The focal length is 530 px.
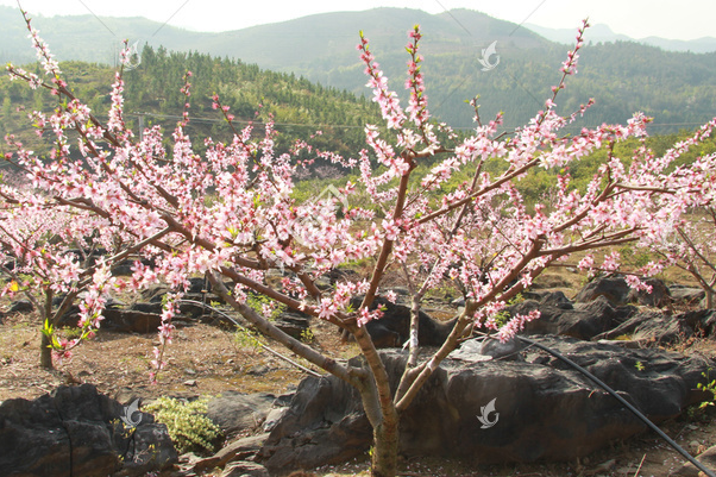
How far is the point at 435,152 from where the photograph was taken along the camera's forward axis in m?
3.52

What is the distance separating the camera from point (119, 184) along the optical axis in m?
3.71

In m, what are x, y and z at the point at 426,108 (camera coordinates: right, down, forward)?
(0.46, -0.89, 3.67)

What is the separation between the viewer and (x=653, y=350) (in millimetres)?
7486

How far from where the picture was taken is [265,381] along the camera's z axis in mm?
10344

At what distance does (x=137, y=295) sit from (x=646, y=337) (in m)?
12.5

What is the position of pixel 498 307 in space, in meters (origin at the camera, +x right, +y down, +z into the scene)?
(1.31, 0.65, 5.14)

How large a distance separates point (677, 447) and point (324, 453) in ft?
11.7

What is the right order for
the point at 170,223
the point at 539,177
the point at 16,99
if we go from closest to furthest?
1. the point at 170,223
2. the point at 539,177
3. the point at 16,99

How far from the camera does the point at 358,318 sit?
3.97 m

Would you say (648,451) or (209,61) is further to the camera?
(209,61)

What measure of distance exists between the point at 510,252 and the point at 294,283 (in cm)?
348

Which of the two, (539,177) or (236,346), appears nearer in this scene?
(236,346)

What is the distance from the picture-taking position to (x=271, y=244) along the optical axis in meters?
3.60

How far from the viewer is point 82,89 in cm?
6505

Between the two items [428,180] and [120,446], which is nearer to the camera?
[428,180]

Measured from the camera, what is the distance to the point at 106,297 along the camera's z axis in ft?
11.8

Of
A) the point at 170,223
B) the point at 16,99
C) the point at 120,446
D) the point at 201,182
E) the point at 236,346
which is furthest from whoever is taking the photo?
the point at 16,99

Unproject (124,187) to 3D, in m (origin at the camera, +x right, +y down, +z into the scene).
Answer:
(-1.83, -0.40, 3.99)

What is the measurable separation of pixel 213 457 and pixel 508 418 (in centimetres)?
334

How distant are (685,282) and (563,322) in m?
10.9

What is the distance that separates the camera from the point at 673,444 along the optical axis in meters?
5.56

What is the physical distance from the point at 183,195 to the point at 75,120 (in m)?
1.21
